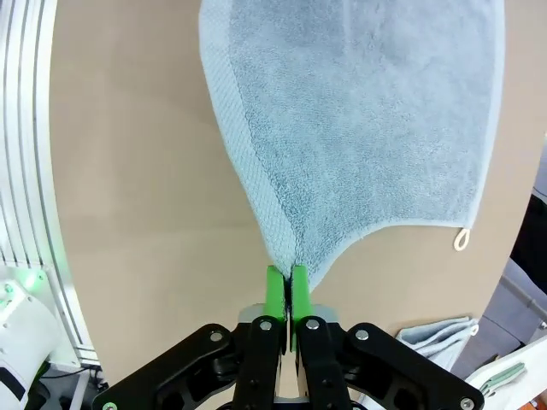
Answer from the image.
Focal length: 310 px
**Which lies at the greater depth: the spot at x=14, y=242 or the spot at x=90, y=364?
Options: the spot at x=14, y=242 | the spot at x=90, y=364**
the spot at x=90, y=364

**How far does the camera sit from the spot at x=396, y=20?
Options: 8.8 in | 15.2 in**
8.8 in

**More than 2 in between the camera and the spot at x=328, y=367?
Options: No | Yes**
Yes

